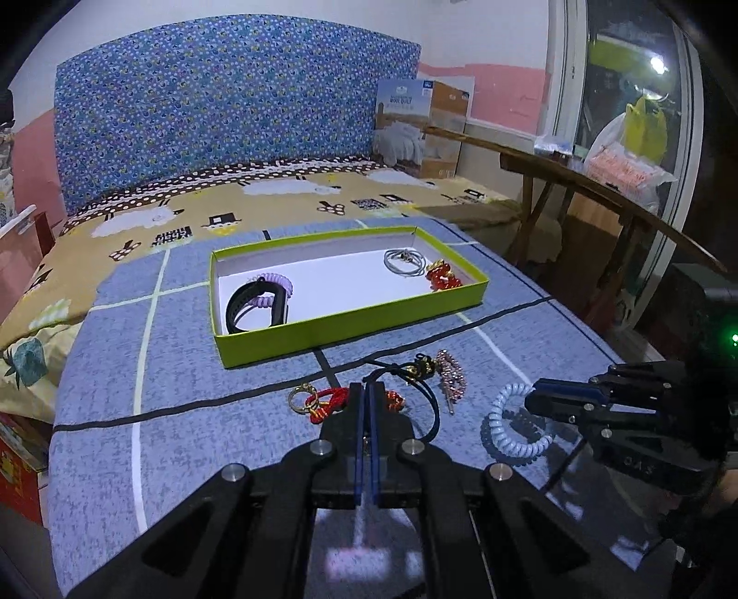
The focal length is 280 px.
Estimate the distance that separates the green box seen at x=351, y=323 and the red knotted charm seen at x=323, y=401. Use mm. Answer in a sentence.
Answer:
The direct distance between the green box seen at x=351, y=323 and the red knotted charm seen at x=323, y=401 works out to 70 millimetres.
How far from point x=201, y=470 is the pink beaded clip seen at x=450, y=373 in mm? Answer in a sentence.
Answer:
The real-world distance between the pink beaded clip seen at x=450, y=373 and point x=201, y=470 is approximately 191 millimetres.
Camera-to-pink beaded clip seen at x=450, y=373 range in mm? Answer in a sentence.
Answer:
The distance from the camera to the pink beaded clip seen at x=450, y=373 is 214 millimetres.
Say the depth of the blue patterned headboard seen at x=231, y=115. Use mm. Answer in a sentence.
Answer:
The blue patterned headboard seen at x=231, y=115 is at a depth of 938 millimetres.
